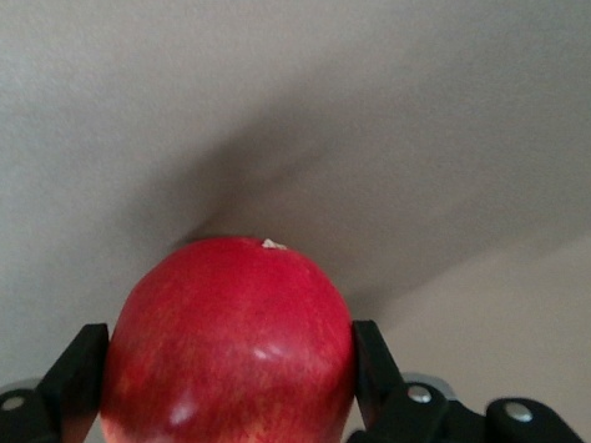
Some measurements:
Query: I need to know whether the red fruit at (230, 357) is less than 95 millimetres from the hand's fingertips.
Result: Yes
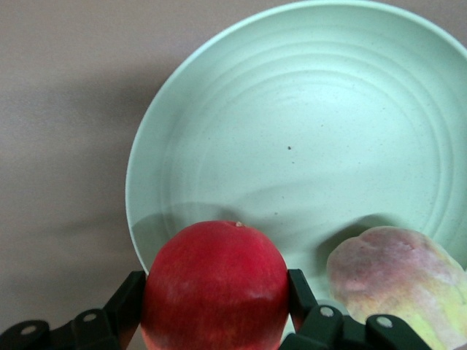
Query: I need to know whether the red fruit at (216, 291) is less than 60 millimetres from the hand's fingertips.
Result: Yes
